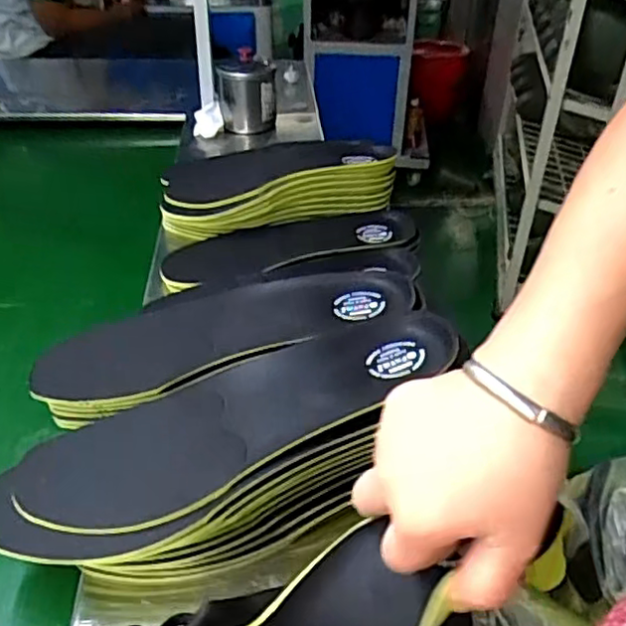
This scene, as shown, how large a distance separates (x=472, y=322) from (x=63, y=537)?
198.8cm

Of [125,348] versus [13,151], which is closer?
[125,348]

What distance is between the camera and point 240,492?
0.43 m

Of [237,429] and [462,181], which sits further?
[462,181]

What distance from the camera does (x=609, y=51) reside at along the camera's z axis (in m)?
1.26

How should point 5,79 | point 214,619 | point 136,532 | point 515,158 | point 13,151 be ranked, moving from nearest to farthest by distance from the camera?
point 214,619
point 136,532
point 13,151
point 5,79
point 515,158

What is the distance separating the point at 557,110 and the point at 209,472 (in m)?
1.17

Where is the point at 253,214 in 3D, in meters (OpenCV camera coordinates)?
(-0.071, -0.119, 0.799)

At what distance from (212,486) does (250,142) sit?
836 mm

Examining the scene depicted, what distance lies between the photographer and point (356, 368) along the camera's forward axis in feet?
1.56

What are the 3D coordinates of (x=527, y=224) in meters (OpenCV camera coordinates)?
(0.518, -0.215, 1.602)

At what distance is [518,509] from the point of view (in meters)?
0.26

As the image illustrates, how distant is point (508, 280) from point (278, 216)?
1.01 metres

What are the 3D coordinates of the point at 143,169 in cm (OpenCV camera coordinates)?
(-36.3, -30.8, 142.1)

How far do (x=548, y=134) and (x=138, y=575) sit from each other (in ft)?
4.13

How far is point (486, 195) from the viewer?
2.69 metres

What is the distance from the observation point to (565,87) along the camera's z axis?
4.286ft

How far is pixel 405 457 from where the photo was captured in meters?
0.29

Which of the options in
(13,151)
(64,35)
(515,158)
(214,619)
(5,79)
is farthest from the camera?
(64,35)

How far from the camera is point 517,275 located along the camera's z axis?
1.63 meters

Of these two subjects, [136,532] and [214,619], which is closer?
[214,619]

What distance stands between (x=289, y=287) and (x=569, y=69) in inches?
38.81

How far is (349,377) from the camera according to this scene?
1.546 feet
